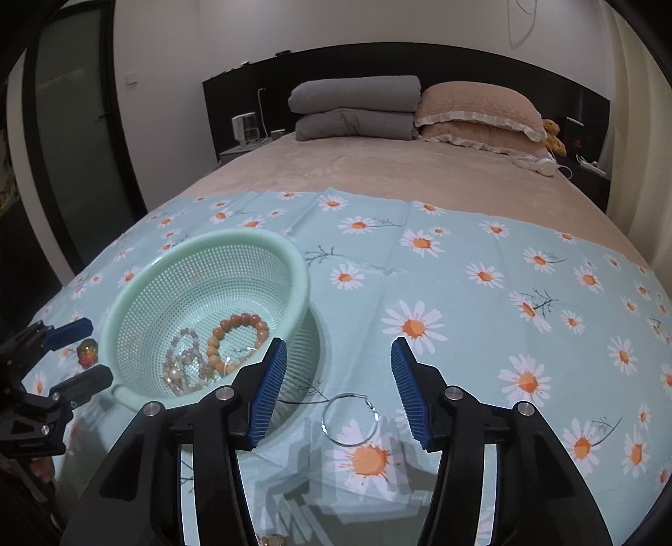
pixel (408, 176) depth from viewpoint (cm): 60
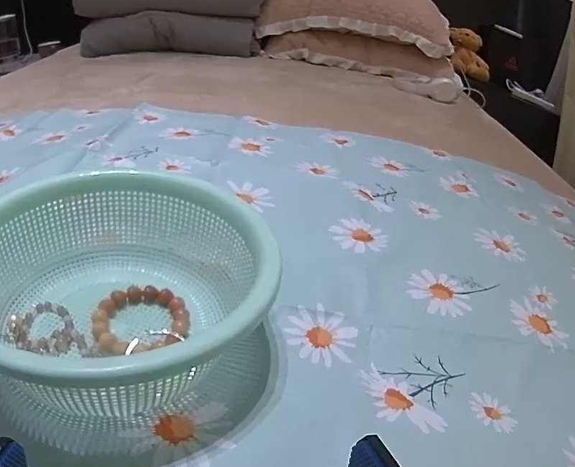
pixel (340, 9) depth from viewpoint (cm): 135
